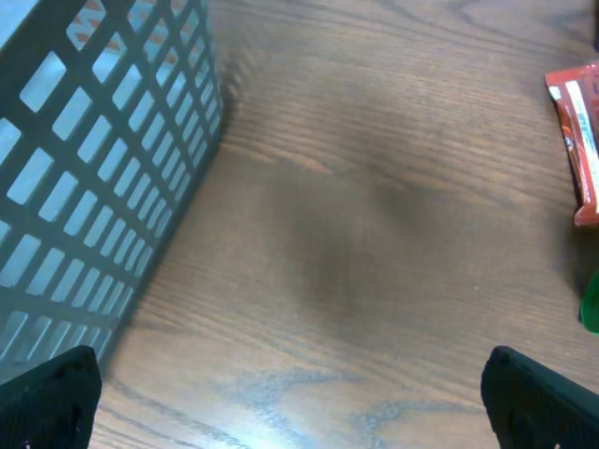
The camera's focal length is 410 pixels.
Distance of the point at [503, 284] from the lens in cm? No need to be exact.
The depth is 36 centimeters.

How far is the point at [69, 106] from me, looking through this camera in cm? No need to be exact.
Approximately 19 centimeters.

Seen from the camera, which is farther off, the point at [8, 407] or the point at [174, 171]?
The point at [174, 171] is the farther one.

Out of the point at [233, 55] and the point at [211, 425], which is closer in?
The closer one is the point at [211, 425].

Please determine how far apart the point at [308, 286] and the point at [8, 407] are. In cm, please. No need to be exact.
Around 31 centimeters, point to point.

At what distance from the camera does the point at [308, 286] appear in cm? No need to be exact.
Its depth is about 37 centimeters.

